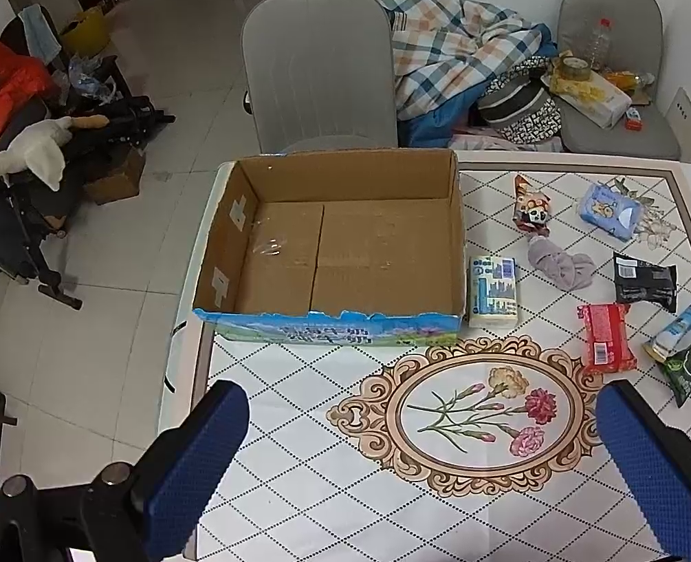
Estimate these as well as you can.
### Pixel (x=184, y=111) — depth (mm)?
Approx. 1987mm.

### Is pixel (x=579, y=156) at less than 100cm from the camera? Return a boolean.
True

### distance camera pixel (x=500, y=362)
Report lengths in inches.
Approx. 20.0in.

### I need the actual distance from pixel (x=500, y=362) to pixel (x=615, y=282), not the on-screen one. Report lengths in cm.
Approx. 21.2cm.

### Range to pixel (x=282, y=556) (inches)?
Approx. 17.5in.

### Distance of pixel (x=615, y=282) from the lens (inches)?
Approx. 20.2in.

